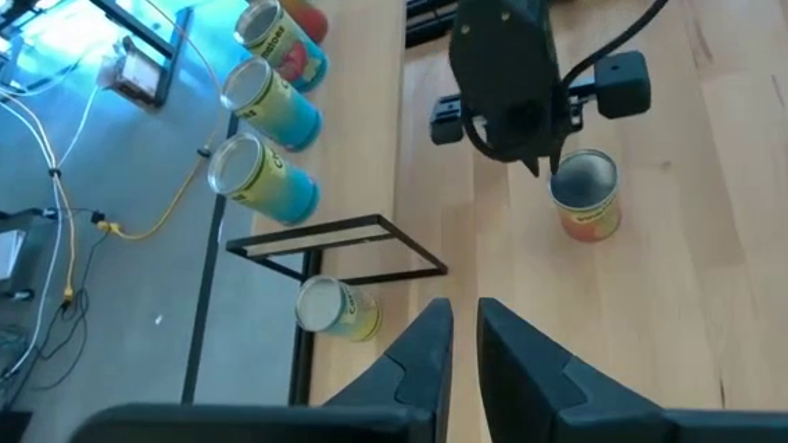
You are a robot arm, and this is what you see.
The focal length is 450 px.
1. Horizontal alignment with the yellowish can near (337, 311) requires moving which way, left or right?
Left, judging by the image.
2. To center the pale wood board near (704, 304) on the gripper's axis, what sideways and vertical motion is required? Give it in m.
Aligning the claw with the pale wood board near (704, 304) in the gripper's own frame takes 0.276m to the right and 0.159m down.
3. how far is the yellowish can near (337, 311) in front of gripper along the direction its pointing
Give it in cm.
36.4cm from the fingertips.
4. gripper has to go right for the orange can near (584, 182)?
Yep.
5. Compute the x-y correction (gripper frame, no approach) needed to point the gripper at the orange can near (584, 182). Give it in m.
To line the gripper up with the orange can near (584, 182) in its own frame, it should move 0.151m to the right and 0.042m down.
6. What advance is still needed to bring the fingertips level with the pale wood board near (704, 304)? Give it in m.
Something like 0.306m.
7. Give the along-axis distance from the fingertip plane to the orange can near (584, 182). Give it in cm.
About 34.0cm along the axis.
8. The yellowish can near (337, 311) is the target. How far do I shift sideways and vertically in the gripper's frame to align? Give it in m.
The alignment correction needed for the yellowish can near (337, 311) in the end effector's frame is 0.106m to the left and 0.199m down.
